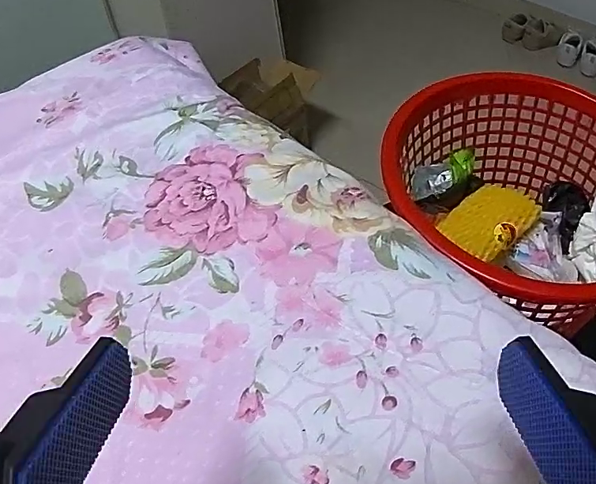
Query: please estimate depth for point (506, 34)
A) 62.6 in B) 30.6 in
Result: A) 62.6 in
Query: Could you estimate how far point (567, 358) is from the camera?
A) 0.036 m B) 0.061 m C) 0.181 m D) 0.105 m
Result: C) 0.181 m
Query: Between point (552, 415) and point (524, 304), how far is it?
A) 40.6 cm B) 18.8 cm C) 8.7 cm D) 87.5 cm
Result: B) 18.8 cm
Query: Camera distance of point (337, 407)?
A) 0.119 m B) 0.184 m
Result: B) 0.184 m
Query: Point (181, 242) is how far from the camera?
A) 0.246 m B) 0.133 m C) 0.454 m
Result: A) 0.246 m
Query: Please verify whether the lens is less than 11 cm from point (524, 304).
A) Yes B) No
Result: B) No
